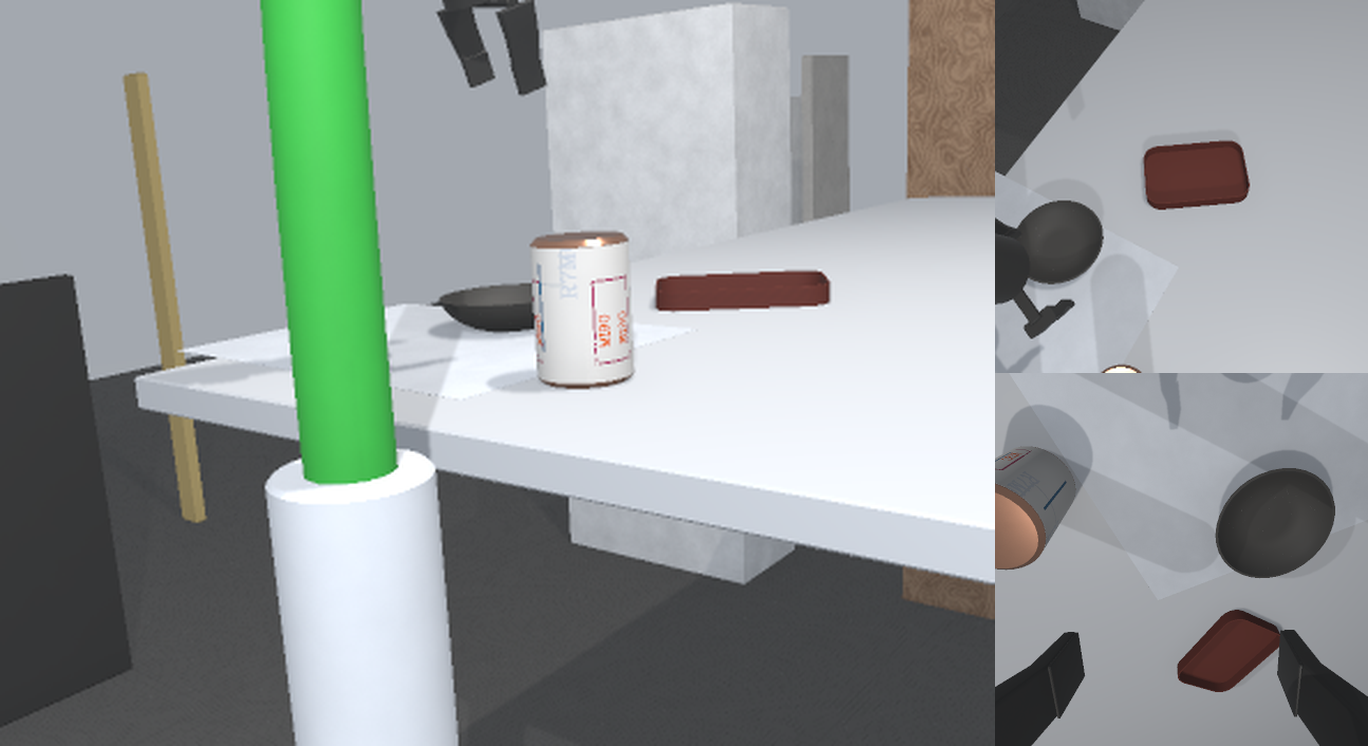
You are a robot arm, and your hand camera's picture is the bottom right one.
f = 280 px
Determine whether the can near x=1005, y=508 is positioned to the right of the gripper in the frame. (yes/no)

no

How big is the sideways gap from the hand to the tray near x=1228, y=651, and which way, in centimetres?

6.1 cm right

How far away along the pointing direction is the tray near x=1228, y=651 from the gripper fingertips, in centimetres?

~31.5 cm

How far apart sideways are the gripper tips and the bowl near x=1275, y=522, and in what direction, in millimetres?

105 mm right

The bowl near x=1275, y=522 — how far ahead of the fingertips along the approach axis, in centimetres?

~24.3 cm

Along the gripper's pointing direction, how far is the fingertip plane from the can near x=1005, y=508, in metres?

~0.087 m

